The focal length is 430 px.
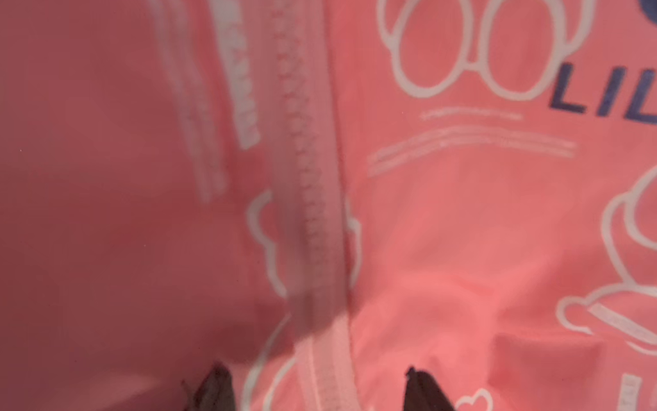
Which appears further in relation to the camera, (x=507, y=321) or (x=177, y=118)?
(x=507, y=321)

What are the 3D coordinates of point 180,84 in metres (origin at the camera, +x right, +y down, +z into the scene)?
(-0.027, -0.021, 0.076)

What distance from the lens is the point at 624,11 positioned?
0.081m

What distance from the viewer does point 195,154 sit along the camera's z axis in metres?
0.082

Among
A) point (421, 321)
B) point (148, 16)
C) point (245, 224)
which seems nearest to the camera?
point (148, 16)

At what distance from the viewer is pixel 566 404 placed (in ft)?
0.453

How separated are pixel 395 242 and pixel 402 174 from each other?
17 mm

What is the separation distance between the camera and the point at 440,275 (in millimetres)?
116

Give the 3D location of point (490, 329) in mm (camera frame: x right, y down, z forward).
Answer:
(48, 33, 132)

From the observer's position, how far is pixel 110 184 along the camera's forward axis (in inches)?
3.03

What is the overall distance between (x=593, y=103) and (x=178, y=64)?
0.282 ft

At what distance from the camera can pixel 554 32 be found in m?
0.084

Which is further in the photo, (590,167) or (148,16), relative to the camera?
(590,167)

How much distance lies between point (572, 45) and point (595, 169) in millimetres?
31

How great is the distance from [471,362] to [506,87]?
81mm

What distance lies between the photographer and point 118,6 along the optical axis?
69mm

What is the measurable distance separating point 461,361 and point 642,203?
63mm

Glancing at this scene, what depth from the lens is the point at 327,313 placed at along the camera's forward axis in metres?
0.107

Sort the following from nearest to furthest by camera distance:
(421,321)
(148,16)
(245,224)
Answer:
(148,16) < (245,224) < (421,321)

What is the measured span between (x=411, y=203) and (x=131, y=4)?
0.069m

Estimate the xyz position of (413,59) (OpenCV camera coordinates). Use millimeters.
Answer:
(17, -28, 85)

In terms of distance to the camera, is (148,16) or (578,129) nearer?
(148,16)

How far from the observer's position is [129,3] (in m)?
0.069
